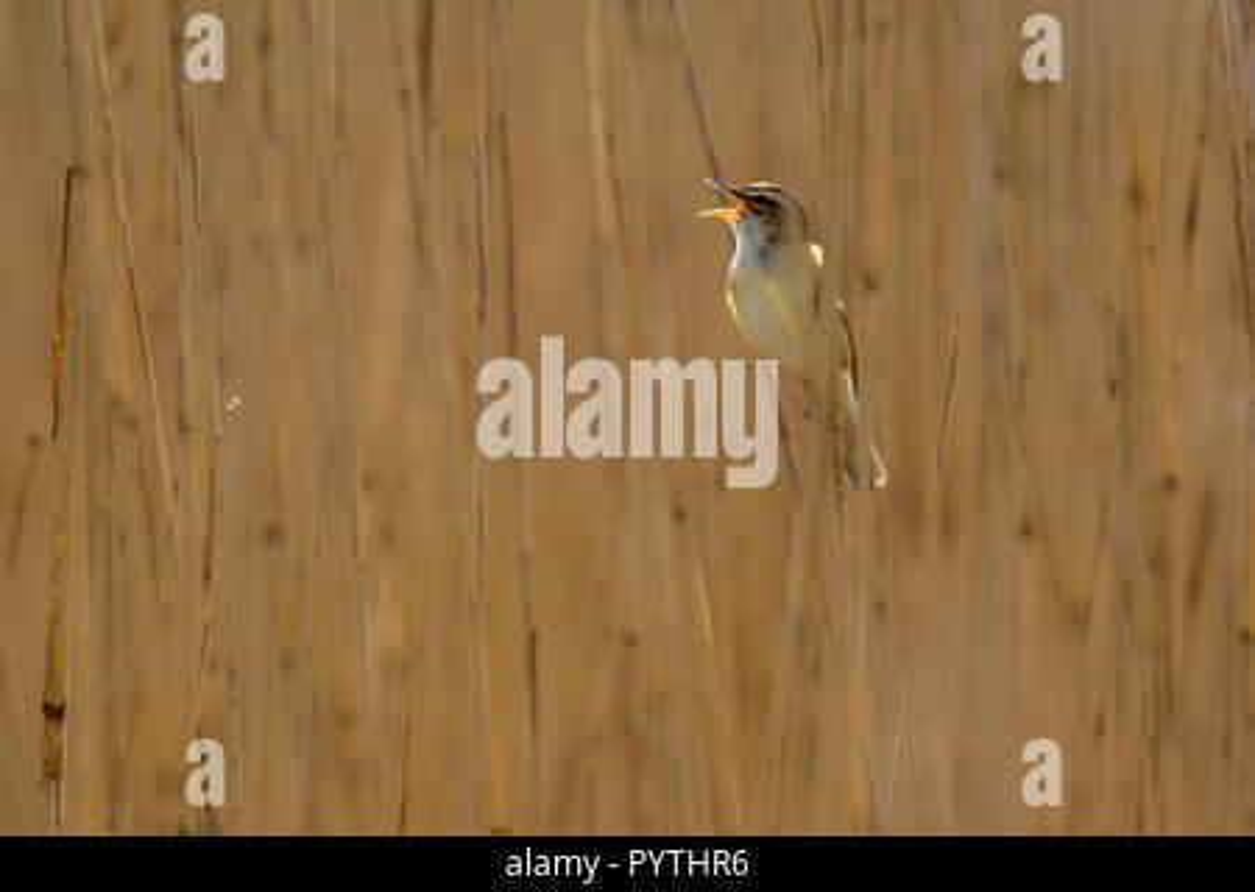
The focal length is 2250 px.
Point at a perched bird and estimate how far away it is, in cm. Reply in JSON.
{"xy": [793, 308], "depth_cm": 80.6}
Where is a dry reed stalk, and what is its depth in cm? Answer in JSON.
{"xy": [62, 528], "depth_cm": 72.5}
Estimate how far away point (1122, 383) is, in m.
0.753
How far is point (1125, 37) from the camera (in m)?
0.772
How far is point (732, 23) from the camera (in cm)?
89.4
